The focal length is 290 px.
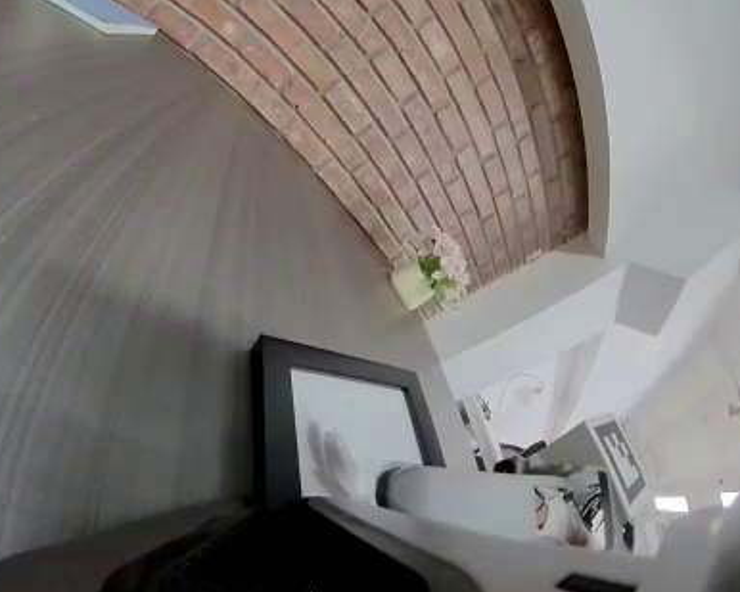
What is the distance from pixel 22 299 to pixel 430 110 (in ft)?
2.549

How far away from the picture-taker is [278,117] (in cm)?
56.1

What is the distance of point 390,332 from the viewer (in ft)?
1.444

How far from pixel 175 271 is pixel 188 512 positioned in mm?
106

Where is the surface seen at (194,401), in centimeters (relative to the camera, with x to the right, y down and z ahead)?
(-6.4, 3.9, 8.9)

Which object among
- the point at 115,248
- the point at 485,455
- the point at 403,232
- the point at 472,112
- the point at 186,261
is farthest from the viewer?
the point at 485,455

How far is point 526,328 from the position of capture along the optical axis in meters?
1.034

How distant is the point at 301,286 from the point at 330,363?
10.9 centimetres

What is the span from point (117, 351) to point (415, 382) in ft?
0.526

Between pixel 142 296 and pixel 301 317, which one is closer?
pixel 142 296

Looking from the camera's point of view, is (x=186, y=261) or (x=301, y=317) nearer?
(x=186, y=261)

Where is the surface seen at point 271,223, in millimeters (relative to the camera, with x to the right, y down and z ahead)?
(-88, -70, 258)

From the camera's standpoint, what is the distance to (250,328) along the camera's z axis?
146mm

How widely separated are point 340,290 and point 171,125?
0.762ft

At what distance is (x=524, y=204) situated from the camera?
0.911 meters

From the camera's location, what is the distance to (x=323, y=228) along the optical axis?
42.0 cm

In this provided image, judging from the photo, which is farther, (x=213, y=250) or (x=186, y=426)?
(x=213, y=250)

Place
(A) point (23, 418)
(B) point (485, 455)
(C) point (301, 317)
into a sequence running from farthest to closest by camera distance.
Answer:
(B) point (485, 455) > (C) point (301, 317) > (A) point (23, 418)

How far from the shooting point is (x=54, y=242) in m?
0.065

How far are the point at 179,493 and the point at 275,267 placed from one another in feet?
0.569

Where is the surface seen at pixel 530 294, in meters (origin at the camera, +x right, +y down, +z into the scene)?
(0.570, -0.020, 1.044)

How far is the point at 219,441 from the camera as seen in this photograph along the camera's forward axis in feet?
0.291

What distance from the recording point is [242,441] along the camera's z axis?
99 millimetres
